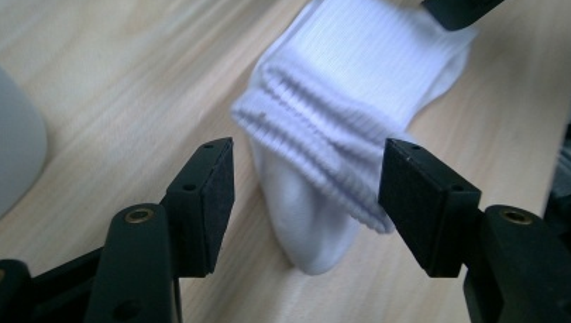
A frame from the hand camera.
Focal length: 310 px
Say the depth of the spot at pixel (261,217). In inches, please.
5.4 inches
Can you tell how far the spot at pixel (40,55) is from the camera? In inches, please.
5.2 inches
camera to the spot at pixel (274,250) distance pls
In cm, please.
13.5 centimeters
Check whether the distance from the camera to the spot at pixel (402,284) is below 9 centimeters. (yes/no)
No
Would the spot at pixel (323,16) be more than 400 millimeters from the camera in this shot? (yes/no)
No
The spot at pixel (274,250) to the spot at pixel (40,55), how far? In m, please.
0.131 meters
